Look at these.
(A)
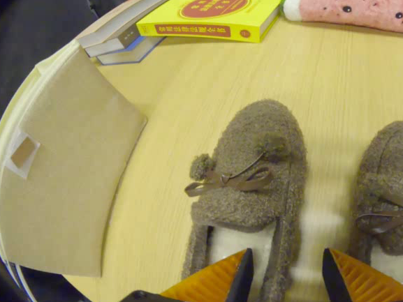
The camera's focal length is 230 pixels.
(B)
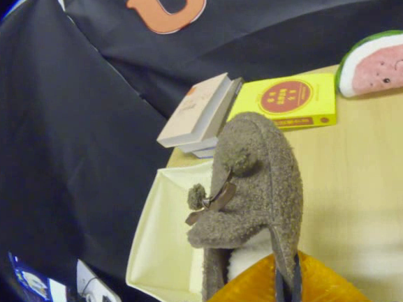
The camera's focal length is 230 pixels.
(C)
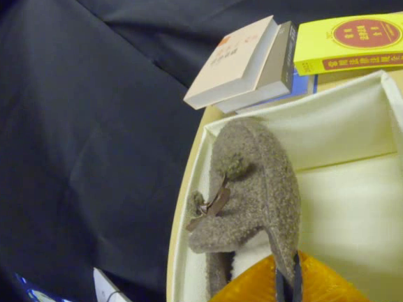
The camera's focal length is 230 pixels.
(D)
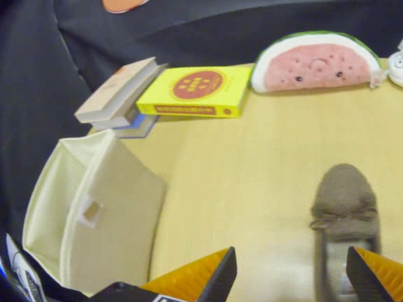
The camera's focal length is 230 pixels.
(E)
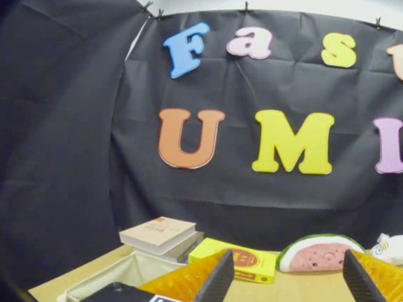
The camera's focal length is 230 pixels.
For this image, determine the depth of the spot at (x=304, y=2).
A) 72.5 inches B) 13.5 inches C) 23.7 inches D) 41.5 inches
D
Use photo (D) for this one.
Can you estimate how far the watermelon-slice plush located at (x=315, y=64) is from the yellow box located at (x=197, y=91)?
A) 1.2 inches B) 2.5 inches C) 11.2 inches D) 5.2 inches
C
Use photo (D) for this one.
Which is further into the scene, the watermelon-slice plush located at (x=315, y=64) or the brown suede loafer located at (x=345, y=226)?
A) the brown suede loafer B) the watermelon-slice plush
B
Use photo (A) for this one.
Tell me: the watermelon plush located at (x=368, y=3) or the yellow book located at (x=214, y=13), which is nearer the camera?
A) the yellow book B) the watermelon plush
B
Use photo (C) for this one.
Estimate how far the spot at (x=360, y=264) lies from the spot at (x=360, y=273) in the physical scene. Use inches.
0.5 inches
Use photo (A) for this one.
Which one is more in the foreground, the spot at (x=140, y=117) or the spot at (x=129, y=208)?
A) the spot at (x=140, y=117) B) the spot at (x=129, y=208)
B
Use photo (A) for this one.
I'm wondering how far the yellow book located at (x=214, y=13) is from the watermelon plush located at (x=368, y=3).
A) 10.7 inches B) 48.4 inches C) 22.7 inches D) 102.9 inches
A
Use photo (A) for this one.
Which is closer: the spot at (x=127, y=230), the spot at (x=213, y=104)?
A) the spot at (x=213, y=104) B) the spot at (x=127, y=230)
B
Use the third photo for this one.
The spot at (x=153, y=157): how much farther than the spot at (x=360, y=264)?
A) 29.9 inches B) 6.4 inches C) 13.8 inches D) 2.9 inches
A
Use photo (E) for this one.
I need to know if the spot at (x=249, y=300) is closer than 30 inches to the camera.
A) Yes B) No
A
